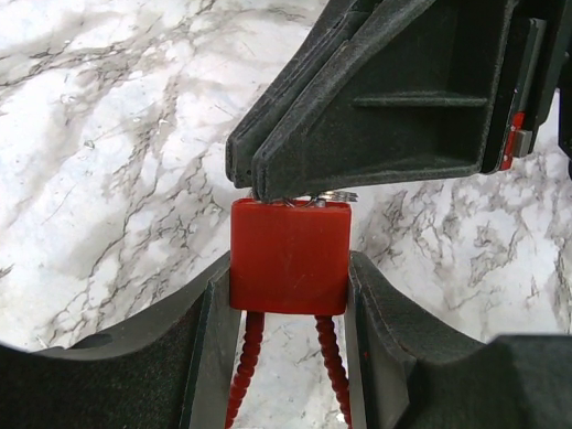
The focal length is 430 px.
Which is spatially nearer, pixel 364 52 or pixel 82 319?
pixel 364 52

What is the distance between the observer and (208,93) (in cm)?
37.9

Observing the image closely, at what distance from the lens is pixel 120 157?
0.331 meters

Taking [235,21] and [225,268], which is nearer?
[225,268]

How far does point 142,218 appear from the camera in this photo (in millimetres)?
314

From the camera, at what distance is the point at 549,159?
18.16 inches

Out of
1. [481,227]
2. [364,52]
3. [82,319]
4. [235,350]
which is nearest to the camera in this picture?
[364,52]

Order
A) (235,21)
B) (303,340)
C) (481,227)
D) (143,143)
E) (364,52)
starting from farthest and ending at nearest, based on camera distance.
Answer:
(235,21)
(481,227)
(143,143)
(303,340)
(364,52)

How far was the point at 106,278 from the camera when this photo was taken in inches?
11.41

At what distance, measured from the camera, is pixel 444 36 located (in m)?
0.130

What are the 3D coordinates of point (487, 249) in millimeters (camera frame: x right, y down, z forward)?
(184, 32, 382)

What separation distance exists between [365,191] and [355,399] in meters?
0.278

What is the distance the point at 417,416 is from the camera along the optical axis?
2.16 inches

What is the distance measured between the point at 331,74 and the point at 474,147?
2.23 inches

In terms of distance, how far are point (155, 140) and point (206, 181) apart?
0.171 ft

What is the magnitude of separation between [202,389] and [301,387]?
21.4 cm

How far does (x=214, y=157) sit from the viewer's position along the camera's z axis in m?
0.352

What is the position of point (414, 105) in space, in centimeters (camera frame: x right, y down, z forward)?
(3.7, -3.2, 12.2)

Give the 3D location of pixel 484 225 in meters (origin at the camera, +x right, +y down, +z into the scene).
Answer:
(0.186, 0.010, 0.394)

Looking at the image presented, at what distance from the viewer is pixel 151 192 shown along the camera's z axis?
32.4 centimetres

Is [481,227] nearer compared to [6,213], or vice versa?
[6,213]

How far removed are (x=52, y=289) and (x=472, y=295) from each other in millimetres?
314
